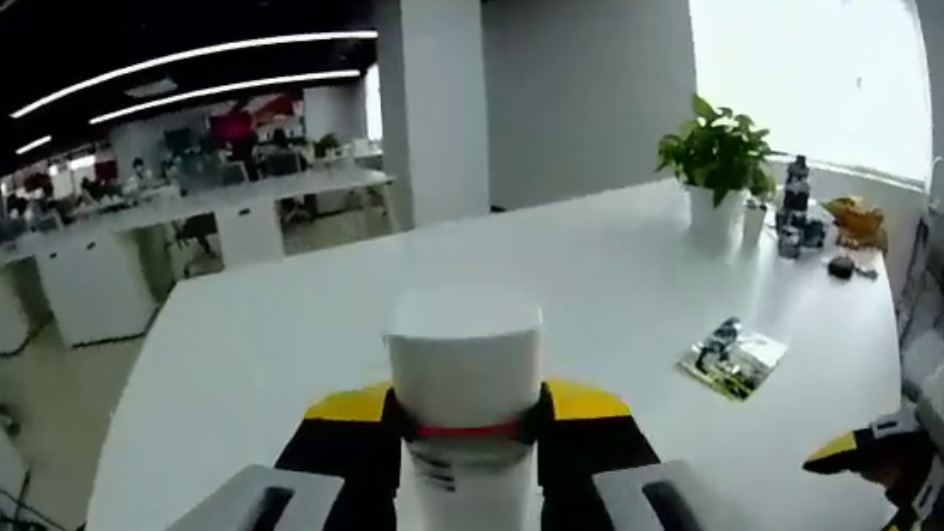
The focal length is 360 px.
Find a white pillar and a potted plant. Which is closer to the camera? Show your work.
White pillar: at (432, 87), depth ≈ 295.4 cm
Potted plant: at (717, 156), depth ≈ 77.1 cm
Depths: 77.1 < 295.4
Closer: potted plant
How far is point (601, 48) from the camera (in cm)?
254.6
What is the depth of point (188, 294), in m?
0.67
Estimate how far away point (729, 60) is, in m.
1.67
